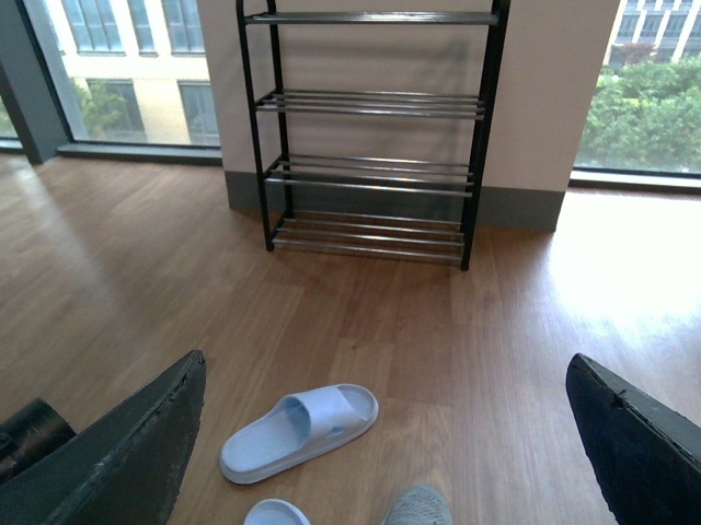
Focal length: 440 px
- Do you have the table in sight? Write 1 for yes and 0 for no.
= 0
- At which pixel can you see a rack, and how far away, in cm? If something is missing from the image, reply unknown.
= (372, 104), 112.7 centimetres
